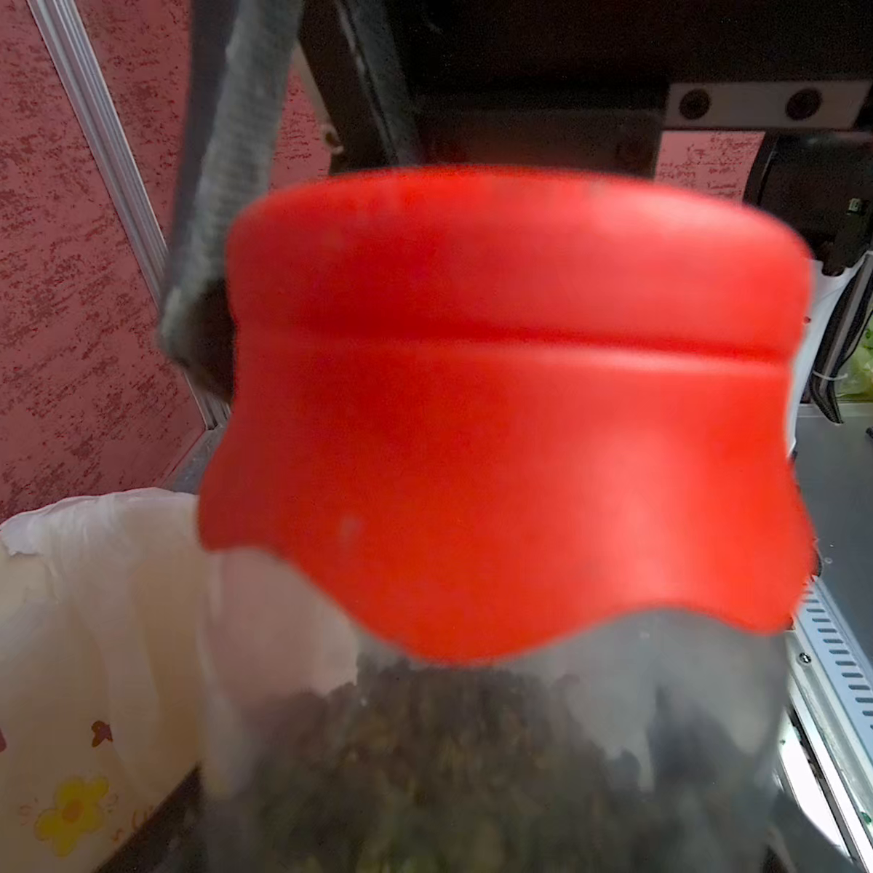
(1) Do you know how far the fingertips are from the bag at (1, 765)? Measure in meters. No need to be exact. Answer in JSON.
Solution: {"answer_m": 0.30}
